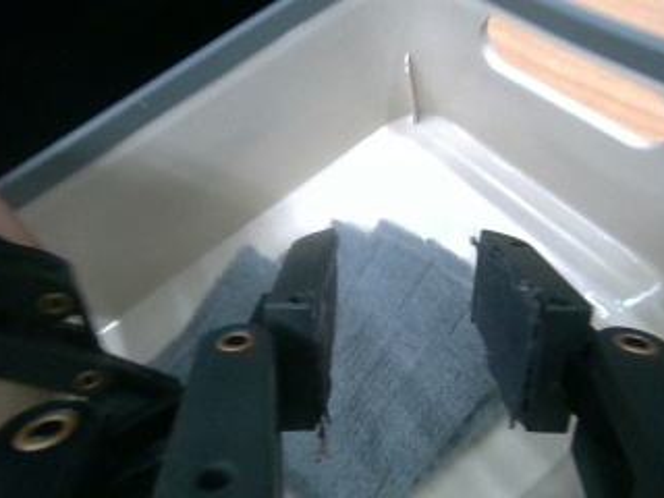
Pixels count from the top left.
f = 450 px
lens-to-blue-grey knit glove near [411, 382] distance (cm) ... 16.3
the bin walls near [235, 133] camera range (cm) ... 20.6
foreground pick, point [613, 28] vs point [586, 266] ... point [613, 28]
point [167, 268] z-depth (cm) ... 23.0
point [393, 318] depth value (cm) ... 17.6
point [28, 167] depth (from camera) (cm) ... 17.3
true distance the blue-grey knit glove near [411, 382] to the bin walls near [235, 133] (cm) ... 13.1
